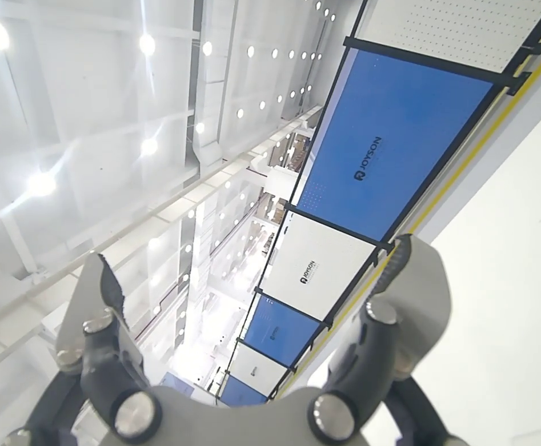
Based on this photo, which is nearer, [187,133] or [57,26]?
[57,26]

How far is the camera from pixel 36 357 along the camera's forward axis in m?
4.239

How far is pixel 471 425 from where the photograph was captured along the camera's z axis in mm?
256

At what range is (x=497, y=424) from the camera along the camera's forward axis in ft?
0.766

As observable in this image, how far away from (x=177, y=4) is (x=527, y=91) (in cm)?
449.7

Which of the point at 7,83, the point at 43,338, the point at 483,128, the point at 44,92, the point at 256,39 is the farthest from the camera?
the point at 256,39

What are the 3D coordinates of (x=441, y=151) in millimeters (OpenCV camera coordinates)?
(1241, -517, 2069)

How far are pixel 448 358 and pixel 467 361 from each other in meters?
0.031

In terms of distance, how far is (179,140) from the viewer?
5409 mm

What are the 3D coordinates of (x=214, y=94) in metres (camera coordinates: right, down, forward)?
(-1.241, -2.858, 5.807)

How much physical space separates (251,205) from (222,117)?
8.571ft

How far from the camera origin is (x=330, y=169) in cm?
239.0

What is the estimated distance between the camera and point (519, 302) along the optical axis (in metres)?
0.276

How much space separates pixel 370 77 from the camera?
197.3cm

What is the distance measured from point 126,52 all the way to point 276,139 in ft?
17.038

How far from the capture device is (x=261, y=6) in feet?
18.030

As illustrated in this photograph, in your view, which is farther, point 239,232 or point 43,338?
point 239,232

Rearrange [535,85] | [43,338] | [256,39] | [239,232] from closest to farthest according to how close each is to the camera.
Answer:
[535,85] → [43,338] → [256,39] → [239,232]

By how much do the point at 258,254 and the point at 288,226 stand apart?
14.543 ft

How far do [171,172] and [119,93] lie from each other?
1992 mm

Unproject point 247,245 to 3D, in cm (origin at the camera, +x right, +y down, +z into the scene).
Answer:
(-62.1, 63.4, 724.3)

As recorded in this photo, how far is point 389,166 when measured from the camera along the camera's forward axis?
2.223 m

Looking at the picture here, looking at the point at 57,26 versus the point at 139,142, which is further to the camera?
the point at 139,142
